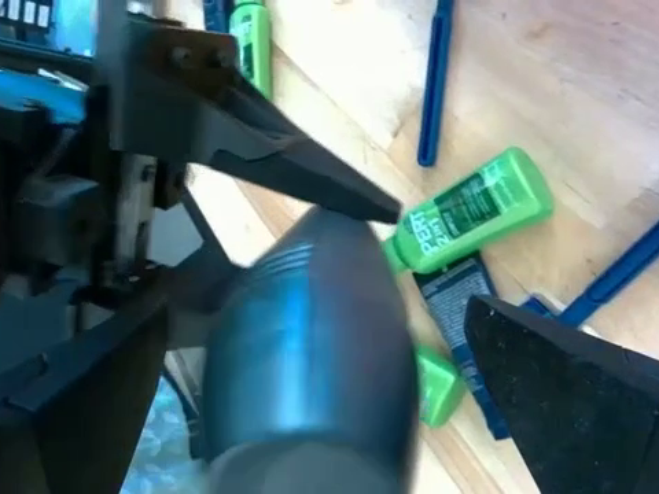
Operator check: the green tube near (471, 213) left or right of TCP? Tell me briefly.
Right!
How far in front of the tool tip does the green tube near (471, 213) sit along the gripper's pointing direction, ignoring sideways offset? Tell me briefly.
About 11.9 centimetres, forward only.
